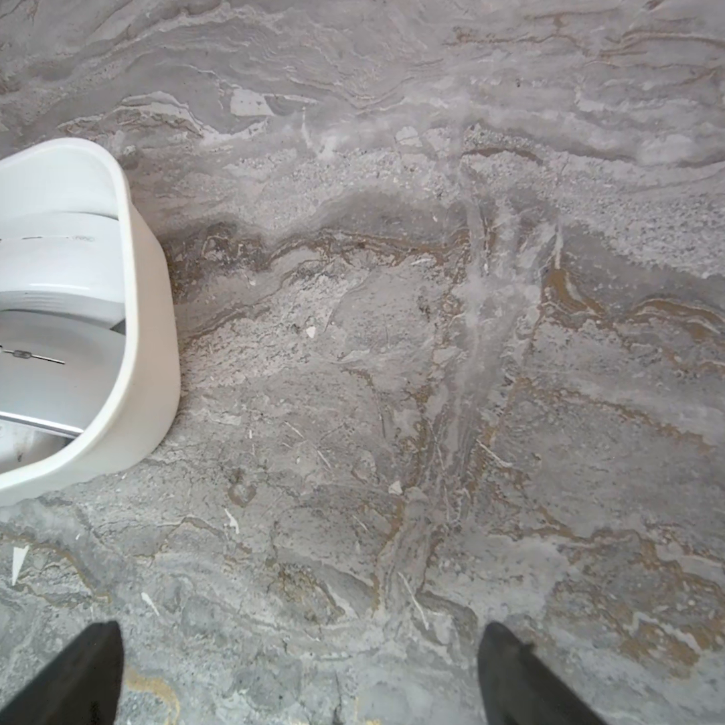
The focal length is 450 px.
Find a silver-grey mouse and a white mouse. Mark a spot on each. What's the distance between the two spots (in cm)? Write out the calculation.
Silver-grey mouse: at (27, 369), depth ≈ 21.6 cm
White mouse: at (41, 263), depth ≈ 23.9 cm
Offset in the image plane ≈ 5.4 cm
Depth offset = 23.9 - 21.6 = 2.3 cm
Total distance = √(offset in the image plane² + depth offset²) = √(5.4² + 2.3²) = 5.9 cm
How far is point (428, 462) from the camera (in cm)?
20.9
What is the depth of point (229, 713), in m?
0.20
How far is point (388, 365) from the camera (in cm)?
22.7
